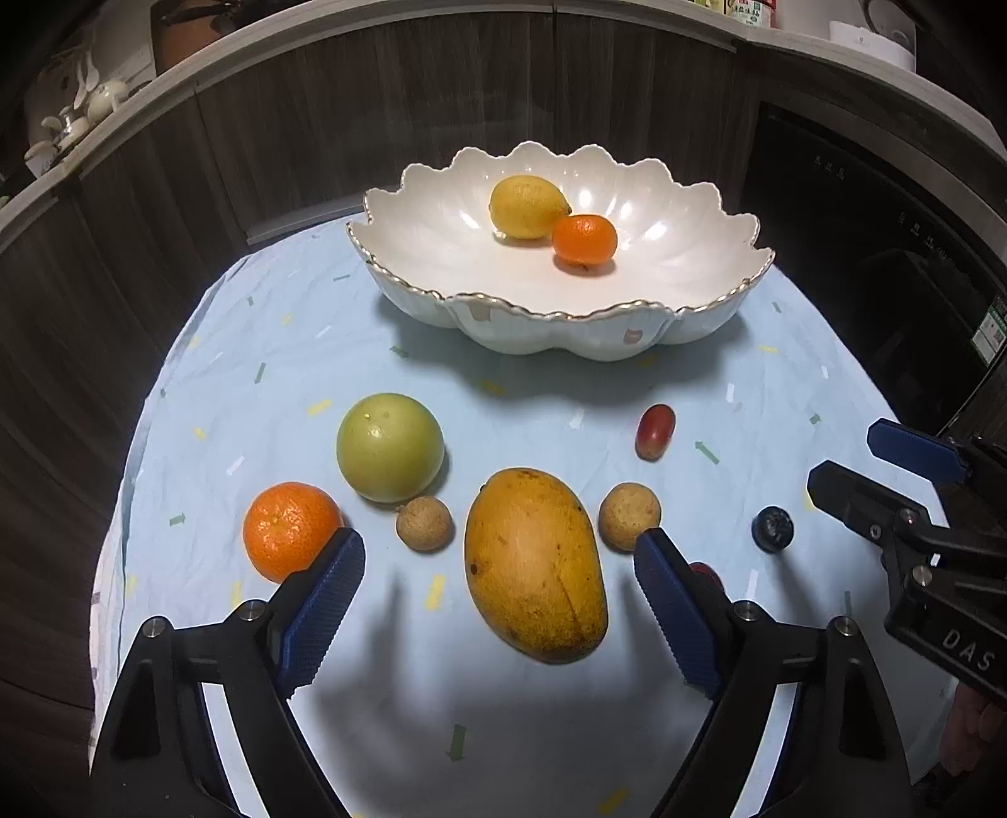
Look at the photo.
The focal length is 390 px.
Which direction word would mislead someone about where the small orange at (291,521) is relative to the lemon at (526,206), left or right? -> right
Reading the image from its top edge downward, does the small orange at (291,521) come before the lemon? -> no
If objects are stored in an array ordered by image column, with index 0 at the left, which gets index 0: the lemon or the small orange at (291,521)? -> the small orange
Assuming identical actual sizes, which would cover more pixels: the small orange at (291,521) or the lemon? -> the small orange
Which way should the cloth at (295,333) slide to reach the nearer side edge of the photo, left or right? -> left
